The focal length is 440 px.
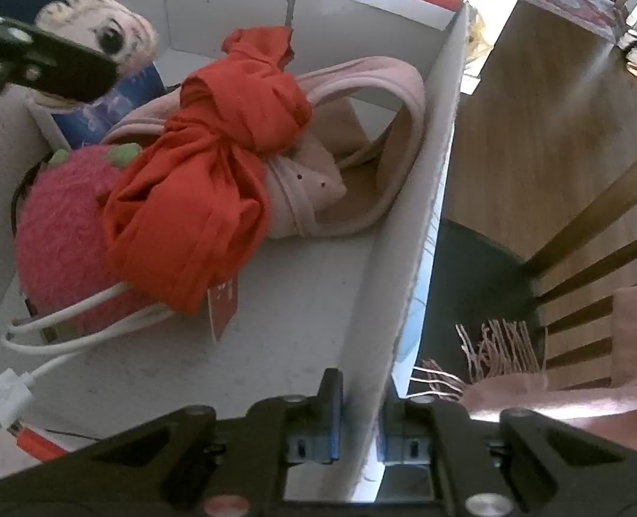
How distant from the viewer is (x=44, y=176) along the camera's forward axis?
0.172 meters

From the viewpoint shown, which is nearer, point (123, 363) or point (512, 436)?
point (512, 436)

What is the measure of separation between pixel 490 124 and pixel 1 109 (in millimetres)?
1500

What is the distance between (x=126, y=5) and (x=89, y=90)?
7.21 inches

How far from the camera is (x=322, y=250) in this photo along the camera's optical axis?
0.258 m

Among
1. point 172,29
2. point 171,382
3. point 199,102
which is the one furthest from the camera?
point 172,29

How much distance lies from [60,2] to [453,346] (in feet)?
1.917

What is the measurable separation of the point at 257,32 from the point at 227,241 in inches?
5.64

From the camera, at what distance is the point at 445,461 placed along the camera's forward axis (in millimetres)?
68

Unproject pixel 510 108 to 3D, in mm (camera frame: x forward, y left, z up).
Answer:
(1469, -695, 565)

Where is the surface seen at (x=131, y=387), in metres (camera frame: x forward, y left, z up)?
(0.211, 0.099, -0.066)

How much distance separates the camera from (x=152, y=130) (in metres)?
0.189

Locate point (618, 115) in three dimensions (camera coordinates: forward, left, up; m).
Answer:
(1.598, -1.332, 0.670)

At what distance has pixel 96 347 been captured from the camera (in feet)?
0.712

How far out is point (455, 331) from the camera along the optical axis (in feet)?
1.969

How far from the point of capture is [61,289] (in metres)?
0.159

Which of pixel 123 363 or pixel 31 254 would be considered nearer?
pixel 31 254

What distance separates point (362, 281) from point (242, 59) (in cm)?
13.7

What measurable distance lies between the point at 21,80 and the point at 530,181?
145.5 cm

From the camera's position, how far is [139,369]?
21.6 centimetres

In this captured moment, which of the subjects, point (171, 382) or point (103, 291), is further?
point (171, 382)

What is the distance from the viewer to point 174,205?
126mm

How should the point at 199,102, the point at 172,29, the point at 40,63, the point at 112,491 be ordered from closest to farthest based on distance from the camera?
the point at 112,491 < the point at 40,63 < the point at 199,102 < the point at 172,29
